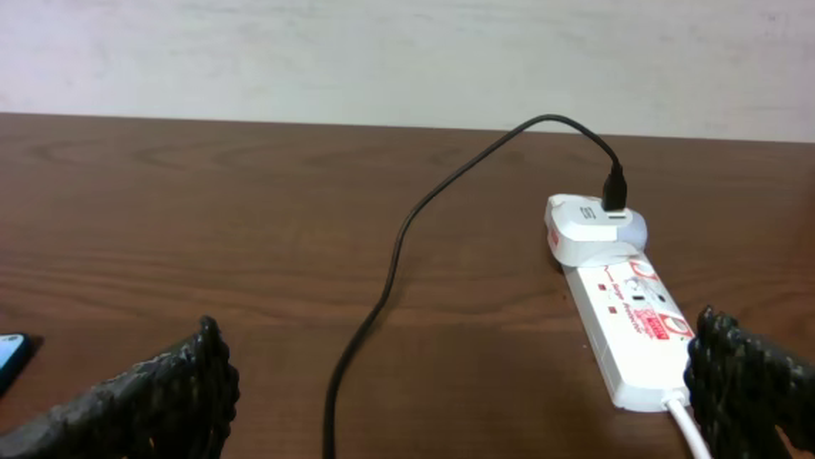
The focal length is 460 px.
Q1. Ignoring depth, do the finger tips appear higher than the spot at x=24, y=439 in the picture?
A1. yes

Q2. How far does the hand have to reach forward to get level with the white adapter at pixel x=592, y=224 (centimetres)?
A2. 22.5

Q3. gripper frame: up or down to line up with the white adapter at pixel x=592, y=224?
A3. down

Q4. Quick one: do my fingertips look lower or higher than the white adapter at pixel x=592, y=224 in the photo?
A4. lower

